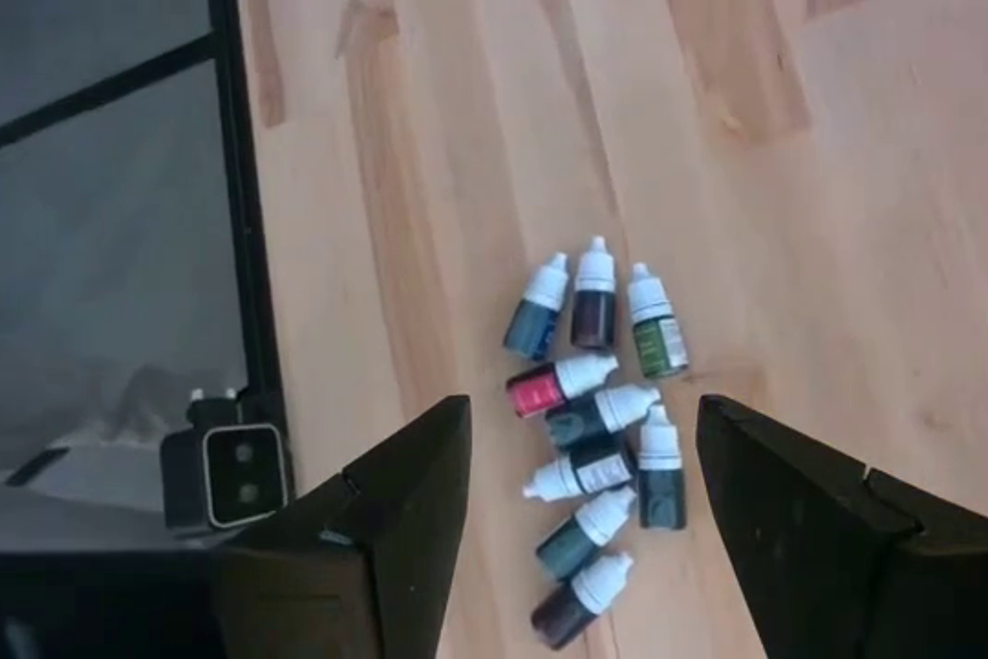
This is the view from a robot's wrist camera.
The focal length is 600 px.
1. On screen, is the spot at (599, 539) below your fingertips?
Yes.
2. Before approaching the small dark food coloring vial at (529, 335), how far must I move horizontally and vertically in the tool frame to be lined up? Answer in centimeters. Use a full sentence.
The sideways and vertical offset from the gripper's axis to the small dark food coloring vial at (529, 335) is 1.5 cm to the left and 3.8 cm down.
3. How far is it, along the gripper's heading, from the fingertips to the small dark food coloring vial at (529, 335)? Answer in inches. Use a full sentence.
The axial distance from the jaws to the small dark food coloring vial at (529, 335) is 5.5 in.
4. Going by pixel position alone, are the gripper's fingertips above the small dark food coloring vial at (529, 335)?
No.
